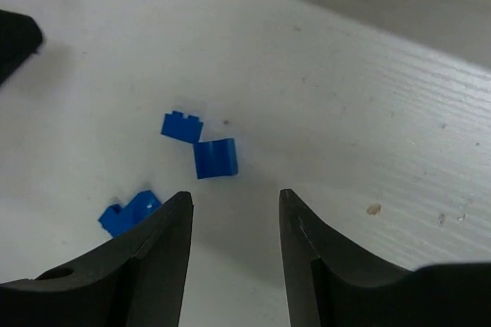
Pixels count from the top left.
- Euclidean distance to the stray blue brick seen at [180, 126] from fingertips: 4 cm.
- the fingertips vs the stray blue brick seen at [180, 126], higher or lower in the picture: Lower.
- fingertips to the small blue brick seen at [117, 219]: 7 cm.
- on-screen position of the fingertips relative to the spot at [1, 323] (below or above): Above.
